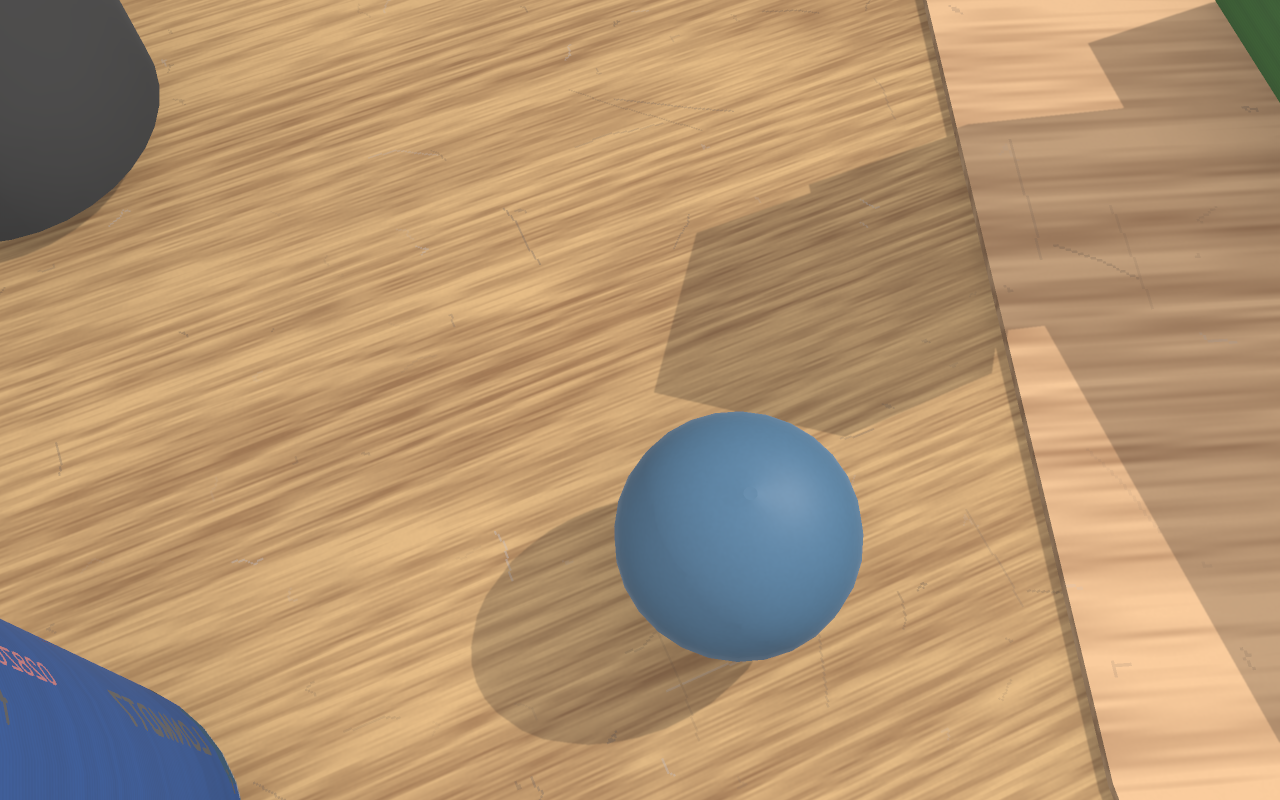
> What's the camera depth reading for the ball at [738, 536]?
6.9 inches from the camera.
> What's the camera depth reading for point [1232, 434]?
8.9 inches from the camera.
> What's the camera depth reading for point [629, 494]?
7.5 inches from the camera.
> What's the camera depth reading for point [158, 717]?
6.8 inches from the camera.
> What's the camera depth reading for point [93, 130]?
9.0 inches from the camera.
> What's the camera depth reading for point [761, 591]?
6.9 inches from the camera.
